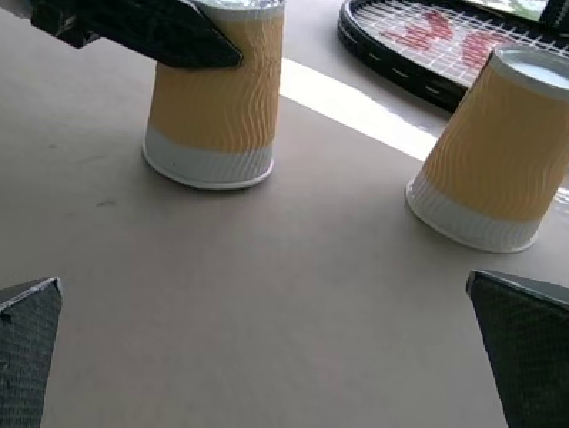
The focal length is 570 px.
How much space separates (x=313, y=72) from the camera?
0.41 metres

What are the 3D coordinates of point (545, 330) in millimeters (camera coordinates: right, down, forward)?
(36, 16, 83)

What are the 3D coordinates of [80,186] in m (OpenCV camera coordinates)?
(-0.094, -0.013, 0.250)

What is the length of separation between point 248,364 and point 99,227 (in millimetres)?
88

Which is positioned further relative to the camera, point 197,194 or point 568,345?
point 197,194

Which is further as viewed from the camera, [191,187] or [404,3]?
[404,3]

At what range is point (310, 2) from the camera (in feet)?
1.72

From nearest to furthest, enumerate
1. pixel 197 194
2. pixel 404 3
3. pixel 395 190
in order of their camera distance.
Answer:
1. pixel 197 194
2. pixel 395 190
3. pixel 404 3

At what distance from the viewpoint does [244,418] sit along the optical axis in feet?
0.59

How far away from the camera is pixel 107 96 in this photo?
31.4 centimetres

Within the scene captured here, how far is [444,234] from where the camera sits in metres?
0.28

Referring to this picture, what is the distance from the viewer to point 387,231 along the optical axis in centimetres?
28.0

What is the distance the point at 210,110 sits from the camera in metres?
0.24

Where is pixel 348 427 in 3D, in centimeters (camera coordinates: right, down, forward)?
(2.1, 7.1, 18.9)

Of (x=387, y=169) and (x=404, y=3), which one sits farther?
(x=404, y=3)

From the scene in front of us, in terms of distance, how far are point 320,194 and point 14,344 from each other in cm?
22.3

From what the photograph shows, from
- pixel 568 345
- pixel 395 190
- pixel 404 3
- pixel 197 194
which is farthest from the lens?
pixel 404 3

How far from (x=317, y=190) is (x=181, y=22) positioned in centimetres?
11.2

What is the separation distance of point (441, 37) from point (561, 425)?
44.7 cm

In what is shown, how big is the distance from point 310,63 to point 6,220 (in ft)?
0.85

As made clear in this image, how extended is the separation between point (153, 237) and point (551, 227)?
21.3cm

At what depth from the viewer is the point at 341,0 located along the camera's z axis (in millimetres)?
548

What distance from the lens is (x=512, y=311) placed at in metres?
0.09
